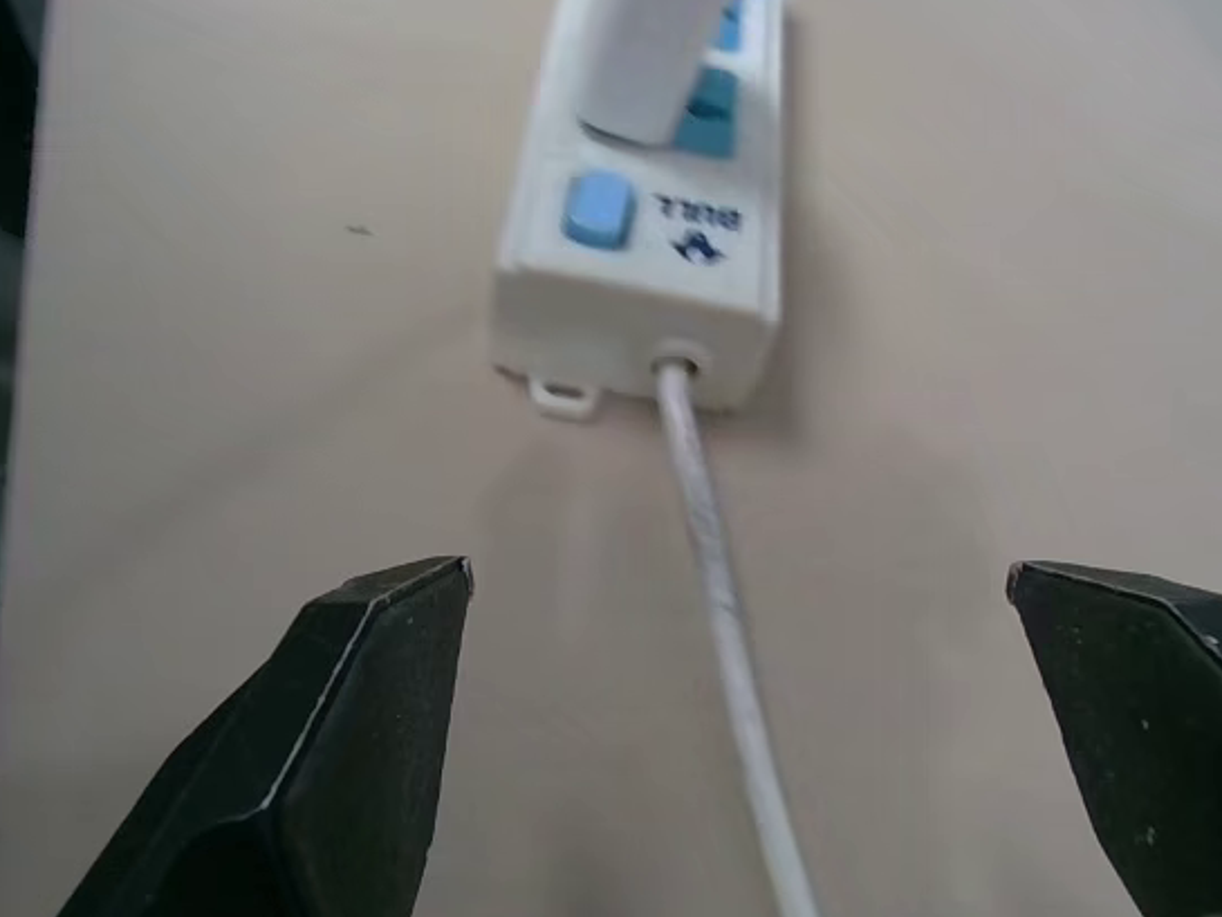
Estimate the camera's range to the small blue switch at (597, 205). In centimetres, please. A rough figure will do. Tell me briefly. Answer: The small blue switch at (597, 205) lies at roughly 18cm from the camera.
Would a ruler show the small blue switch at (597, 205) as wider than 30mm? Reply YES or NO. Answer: NO.
